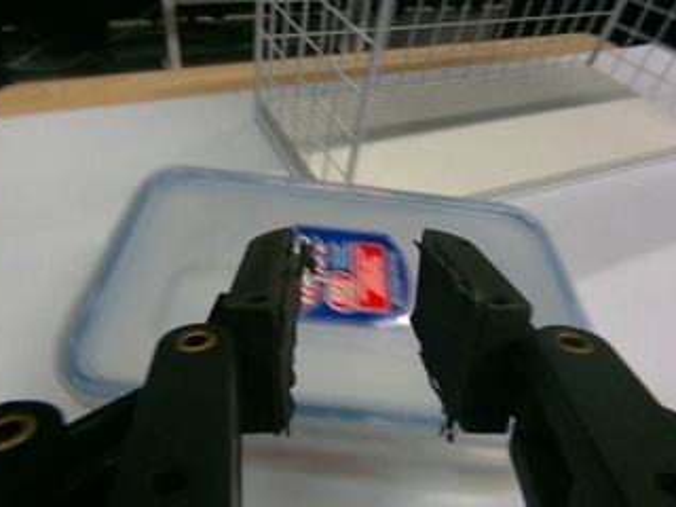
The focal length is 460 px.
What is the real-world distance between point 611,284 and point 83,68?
1817 mm

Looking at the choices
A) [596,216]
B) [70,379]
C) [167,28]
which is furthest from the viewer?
[167,28]

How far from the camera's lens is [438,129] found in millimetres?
383

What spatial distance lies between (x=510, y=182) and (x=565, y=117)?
135 mm

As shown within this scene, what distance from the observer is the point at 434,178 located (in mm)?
337

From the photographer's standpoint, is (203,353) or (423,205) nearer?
(203,353)

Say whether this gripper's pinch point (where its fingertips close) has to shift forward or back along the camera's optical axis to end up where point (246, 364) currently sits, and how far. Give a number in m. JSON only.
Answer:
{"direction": "back", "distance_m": 0.036}

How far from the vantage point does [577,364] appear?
6.7 cm

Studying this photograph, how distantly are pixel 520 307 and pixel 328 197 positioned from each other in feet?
0.51

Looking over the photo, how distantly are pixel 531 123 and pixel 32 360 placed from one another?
41.1 centimetres

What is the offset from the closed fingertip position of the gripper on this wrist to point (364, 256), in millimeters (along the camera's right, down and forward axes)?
(7, -6, 81)

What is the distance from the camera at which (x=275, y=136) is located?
36.2 cm

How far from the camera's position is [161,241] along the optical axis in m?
0.19

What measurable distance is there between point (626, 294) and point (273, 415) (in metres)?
0.30

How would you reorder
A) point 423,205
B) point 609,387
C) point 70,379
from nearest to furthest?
point 609,387, point 70,379, point 423,205

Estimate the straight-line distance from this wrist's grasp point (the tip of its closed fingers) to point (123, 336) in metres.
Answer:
0.09

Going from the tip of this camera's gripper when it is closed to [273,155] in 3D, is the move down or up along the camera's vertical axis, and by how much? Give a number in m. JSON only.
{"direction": "up", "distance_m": 0.084}

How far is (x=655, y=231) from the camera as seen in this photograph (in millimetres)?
354

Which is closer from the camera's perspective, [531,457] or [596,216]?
[531,457]

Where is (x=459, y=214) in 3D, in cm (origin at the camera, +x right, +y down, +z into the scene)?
(6.0, -1.9, 23.1)

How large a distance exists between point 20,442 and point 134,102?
41.2 centimetres

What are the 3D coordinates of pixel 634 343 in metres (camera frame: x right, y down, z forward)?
(0.173, 0.052, 0.275)

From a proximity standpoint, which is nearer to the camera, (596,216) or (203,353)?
(203,353)

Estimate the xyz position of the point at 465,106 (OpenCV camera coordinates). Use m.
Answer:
(0.114, -0.132, 0.417)

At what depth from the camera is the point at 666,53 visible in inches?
24.95

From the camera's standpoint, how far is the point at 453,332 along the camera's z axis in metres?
0.09

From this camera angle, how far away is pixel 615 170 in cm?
39.9
